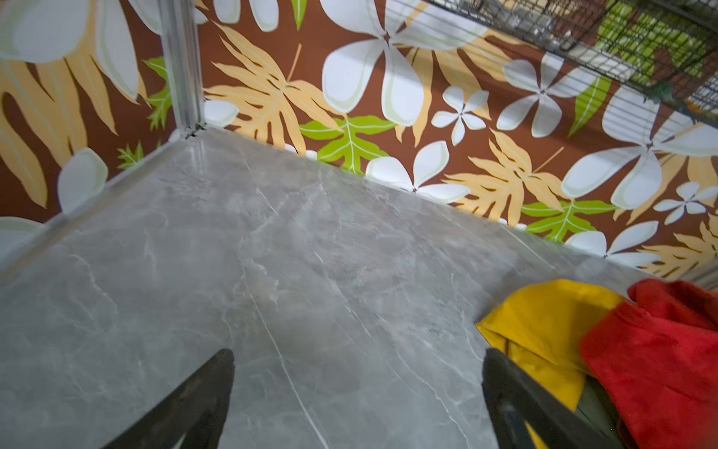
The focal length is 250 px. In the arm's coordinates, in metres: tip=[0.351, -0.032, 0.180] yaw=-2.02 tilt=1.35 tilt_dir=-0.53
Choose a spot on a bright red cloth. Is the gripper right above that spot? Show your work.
Bright red cloth: at (649, 351)
Going straight down, the gripper lands: below the image
Offset right in the image: about 0.309 m
Offset up in the image: about 0.064 m
Image right, in the arm's axes = (cos(yaw), sin(yaw)) = (cos(-2.02), sin(-2.02)) = (-0.434, -0.901)
Image up, in the arm's axes = (-sin(yaw), cos(yaw)) = (0.901, -0.434)
Move = offset right * image right + offset up * image up = 0.309 * (-0.434, -0.901) + 0.064 * (0.901, -0.434) = (-0.076, -0.306) m
New position = tip + move = (0.351, -0.032) + (-0.076, -0.306) = (0.275, -0.338) m
Length of the move = sqrt((-0.076)^2 + (-0.306)^2) = 0.315 m
Lined up (within 0.02 m)? 0.315 >= 0.02, so no
